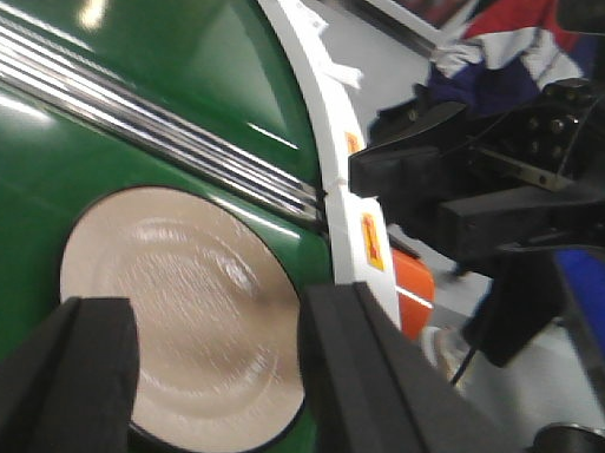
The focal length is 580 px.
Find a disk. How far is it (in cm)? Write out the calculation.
Pixel: (184, 315)
Edge pixels: (120, 191), (263, 446)
Size in the image = √((263 − 120)² + (446 − 191)²) = 292 px
Actual size ≈ 22.8 cm
Depth = focal length × actual size ÷ size in the image = 580 × 22.8 ÷ 292 = 45.3 cm
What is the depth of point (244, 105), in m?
0.768
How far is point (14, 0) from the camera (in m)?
0.621
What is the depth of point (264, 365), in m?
0.469
